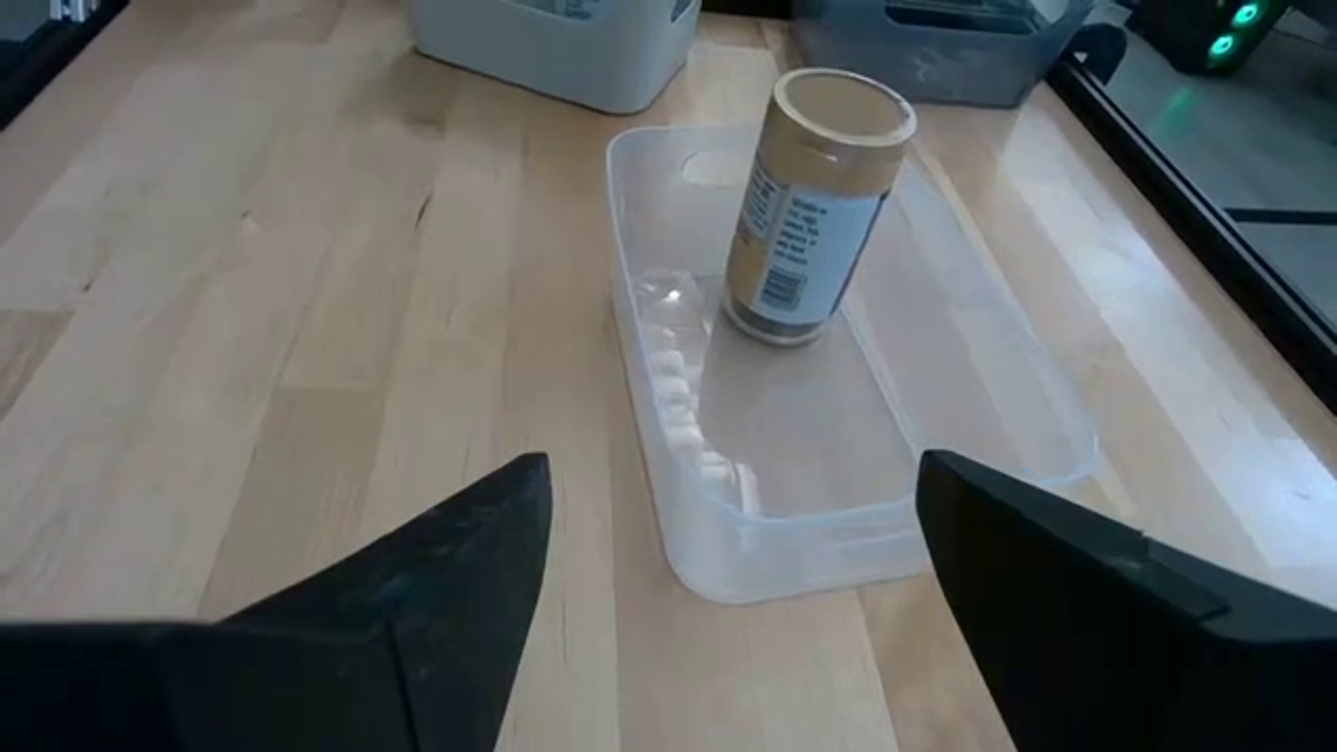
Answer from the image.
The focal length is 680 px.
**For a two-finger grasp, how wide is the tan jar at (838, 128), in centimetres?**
5.4

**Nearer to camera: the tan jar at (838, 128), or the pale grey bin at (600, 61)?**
tan jar

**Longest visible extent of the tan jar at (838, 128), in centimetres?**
12.0

